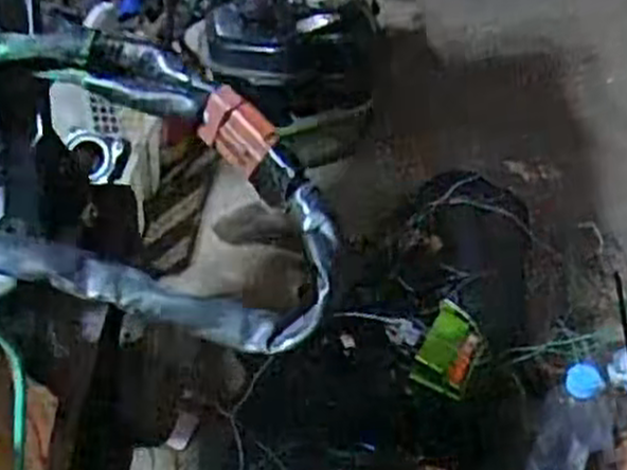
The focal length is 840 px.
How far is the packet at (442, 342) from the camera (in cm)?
105.6
